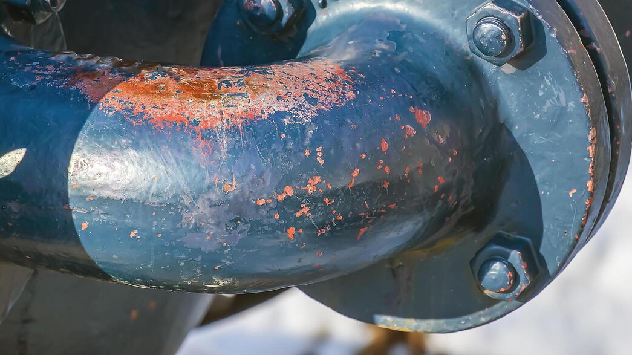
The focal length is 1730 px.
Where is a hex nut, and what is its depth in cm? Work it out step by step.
Position in the image: (508, 258)
Endpoints: (474, 277), (536, 254)
Apparent size = sqrt((536 - 474)^2 + (277 - 254)^2) = 66 px
Physical size ≈ 2.8 cm
Distance = focal length * physical size / apparent size = 1730 * 2.8 / 66 = 73.4 cm
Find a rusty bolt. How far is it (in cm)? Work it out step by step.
Position in the image: (499, 29)
Endpoints: (469, 46), (530, 13)
Apparent size = sqrt((530 - 469)^2 + (46 - 13)^2) = 69 px
Physical size ≈ 2.8 cm
Distance = focal length * physical size / apparent size = 1730 * 2.8 / 69 = 70.2 cm
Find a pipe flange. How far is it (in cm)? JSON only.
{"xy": [520, 92], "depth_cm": 70.5}
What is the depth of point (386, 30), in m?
0.714
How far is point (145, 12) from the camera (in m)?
0.791
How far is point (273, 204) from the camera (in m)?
0.641
